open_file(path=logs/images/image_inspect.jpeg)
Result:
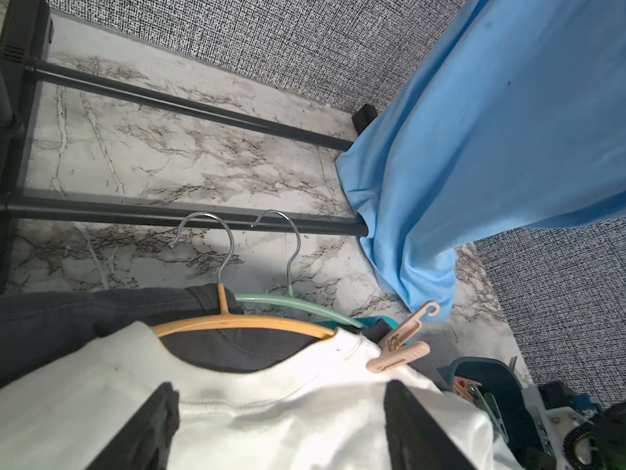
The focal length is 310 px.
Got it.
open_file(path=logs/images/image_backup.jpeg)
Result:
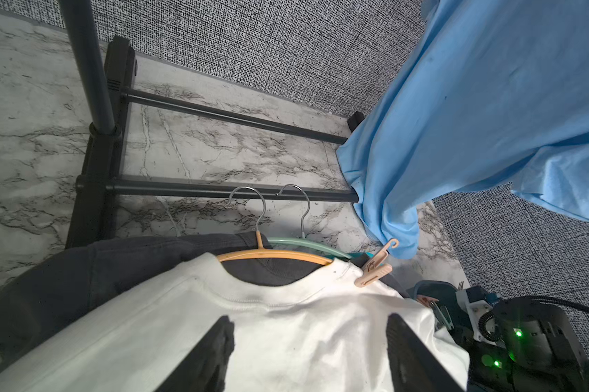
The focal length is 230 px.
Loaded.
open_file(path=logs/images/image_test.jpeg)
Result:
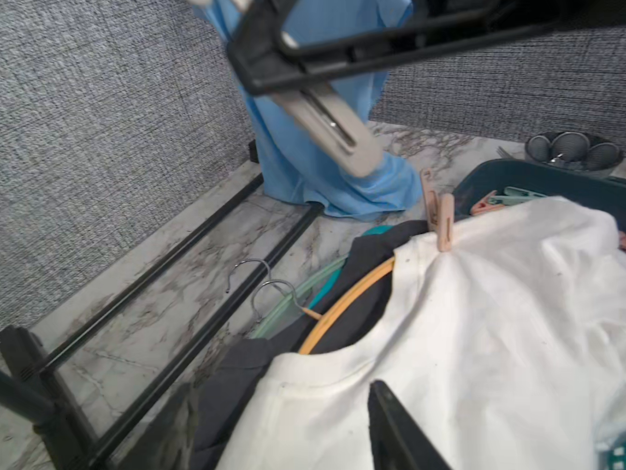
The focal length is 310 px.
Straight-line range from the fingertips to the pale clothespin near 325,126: 7.9 cm.
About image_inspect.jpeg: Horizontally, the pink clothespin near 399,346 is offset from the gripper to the right.
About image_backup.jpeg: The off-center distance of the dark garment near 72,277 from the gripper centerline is 16.9 cm to the left.
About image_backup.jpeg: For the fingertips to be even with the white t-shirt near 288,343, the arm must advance 7.6 cm.
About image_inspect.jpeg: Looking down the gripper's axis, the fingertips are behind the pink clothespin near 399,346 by 12.6 cm.
